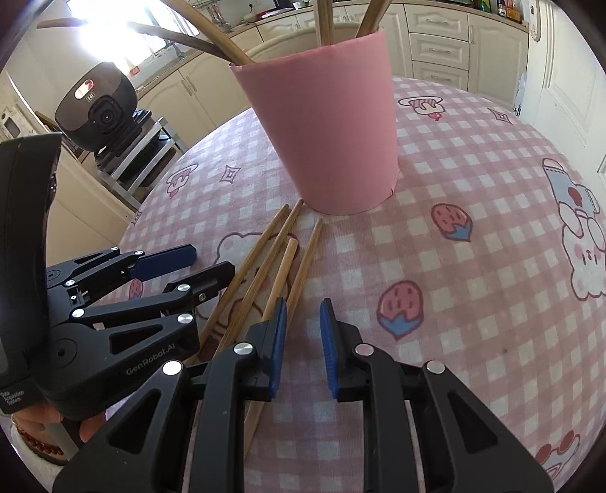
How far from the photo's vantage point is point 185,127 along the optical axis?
127.2cm

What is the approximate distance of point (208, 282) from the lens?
0.440ft

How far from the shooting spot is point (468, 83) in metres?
0.966

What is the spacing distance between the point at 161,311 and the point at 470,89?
1.857 metres

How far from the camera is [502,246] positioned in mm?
108

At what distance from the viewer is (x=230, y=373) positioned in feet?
0.213

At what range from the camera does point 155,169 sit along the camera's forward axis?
2.355ft

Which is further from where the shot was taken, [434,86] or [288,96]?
[434,86]

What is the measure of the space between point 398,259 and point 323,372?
77mm

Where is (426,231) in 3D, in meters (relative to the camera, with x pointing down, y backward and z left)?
(-0.009, -0.131, -0.077)

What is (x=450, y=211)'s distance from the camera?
0.432 feet

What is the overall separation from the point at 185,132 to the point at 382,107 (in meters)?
1.603

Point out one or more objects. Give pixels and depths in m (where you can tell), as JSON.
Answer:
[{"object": "cup", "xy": [326, 133], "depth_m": 0.100}, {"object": "black appliance", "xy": [97, 106]}, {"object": "white door", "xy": [568, 76]}, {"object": "chopsticks", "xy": [285, 266], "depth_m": 0.146}]

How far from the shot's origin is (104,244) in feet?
0.941

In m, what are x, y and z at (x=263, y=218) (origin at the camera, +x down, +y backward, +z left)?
(-0.022, -0.176, 0.029)

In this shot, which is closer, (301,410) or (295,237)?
(301,410)

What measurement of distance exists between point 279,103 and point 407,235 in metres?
0.104

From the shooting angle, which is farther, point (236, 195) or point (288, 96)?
point (236, 195)
